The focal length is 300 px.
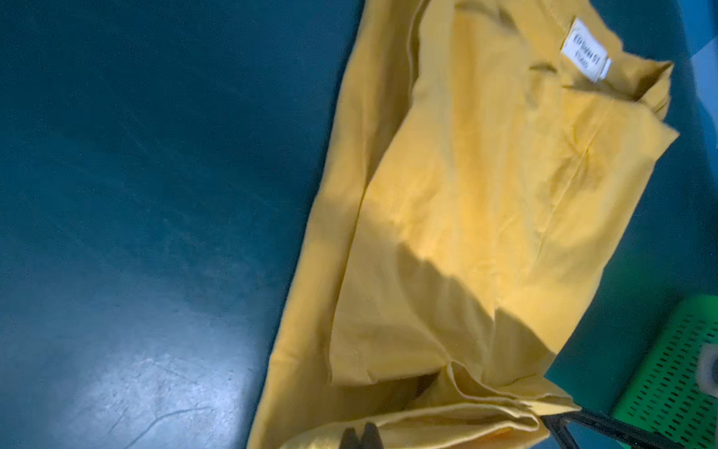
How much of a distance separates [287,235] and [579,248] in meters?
0.204

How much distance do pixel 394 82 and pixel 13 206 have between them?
0.494 feet

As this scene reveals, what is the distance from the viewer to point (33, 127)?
10.0 centimetres

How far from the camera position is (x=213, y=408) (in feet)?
0.480

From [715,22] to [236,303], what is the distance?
0.385m

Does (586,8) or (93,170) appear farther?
(586,8)

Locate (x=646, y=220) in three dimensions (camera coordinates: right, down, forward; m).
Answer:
(0.280, -0.002, 0.293)

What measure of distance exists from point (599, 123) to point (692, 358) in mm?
322

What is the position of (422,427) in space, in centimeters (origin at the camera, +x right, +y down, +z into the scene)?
(3.5, 10.3, 15.8)

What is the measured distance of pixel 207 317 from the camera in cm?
13.6

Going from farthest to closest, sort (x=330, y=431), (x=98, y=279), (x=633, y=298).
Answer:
(x=633, y=298), (x=330, y=431), (x=98, y=279)

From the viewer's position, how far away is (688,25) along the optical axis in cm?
24.1

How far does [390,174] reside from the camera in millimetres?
151

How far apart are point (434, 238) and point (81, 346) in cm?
16.2

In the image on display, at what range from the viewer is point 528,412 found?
18.7cm

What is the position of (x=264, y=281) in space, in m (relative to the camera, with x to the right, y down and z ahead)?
(-0.045, 0.026, 0.143)

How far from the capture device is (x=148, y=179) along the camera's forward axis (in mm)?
116

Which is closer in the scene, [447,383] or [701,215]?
[447,383]

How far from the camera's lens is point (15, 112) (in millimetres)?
98

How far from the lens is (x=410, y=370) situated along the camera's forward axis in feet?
0.547

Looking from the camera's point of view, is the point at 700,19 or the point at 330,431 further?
the point at 700,19

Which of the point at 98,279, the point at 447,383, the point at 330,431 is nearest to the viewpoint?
the point at 98,279

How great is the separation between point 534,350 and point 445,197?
14.1cm
